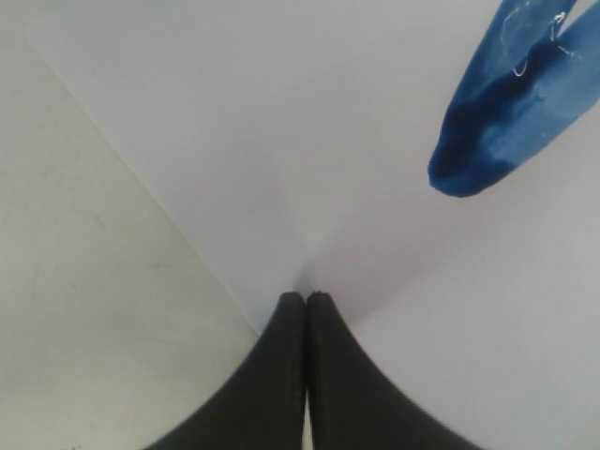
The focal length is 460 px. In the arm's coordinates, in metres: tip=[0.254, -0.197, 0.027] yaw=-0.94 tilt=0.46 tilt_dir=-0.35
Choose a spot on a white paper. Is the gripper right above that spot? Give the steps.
White paper: at (277, 122)
Where the gripper would land: (292, 315)
Offset right in the image: about -0.003 m
Offset up in the image: about 0.053 m
Image right, in the arm's axes = (cos(yaw), sin(yaw)) = (cos(-0.94), sin(-0.94)) = (0.590, -0.808)
Image up, in the arm's axes = (-sin(yaw), cos(yaw)) = (0.808, 0.590)
Move = offset right * image right + offset up * image up = -0.003 * (0.590, -0.808) + 0.053 * (0.808, 0.590) = (0.041, 0.034) m
Target = tip + move = (0.254, -0.197) + (0.041, 0.034) = (0.295, -0.163) m
Distance to move = sqrt(0.041^2 + 0.034^2) = 0.053 m
Lined up (within 0.02 m)? 0.053 >= 0.02, so no
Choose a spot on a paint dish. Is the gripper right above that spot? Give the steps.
Paint dish: at (530, 82)
Where the gripper would land: (292, 315)
Offset right in the image: about 0.082 m
Offset up in the image: about 0.068 m
Image right, in the arm's axes = (cos(yaw), sin(yaw)) = (cos(-0.94), sin(-0.94)) = (0.590, -0.808)
Image up, in the arm's axes = (-sin(yaw), cos(yaw)) = (0.808, 0.590)
Move = offset right * image right + offset up * image up = 0.082 * (0.590, -0.808) + 0.068 * (0.808, 0.590) = (0.103, -0.026) m
Target = tip + move = (0.254, -0.197) + (0.103, -0.026) = (0.357, -0.223) m
Distance to move = sqrt(0.103^2 + (-0.026)^2) = 0.106 m
Lined up (within 0.02 m)? 0.106 >= 0.02, so no
